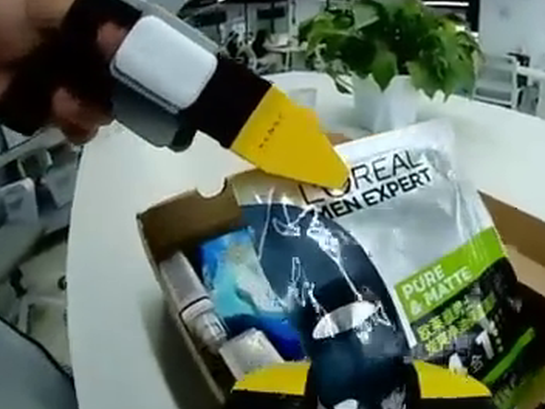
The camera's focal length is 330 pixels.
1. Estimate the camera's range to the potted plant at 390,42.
507 millimetres
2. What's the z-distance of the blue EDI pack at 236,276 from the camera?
283 millimetres
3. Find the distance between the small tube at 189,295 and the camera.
237 millimetres
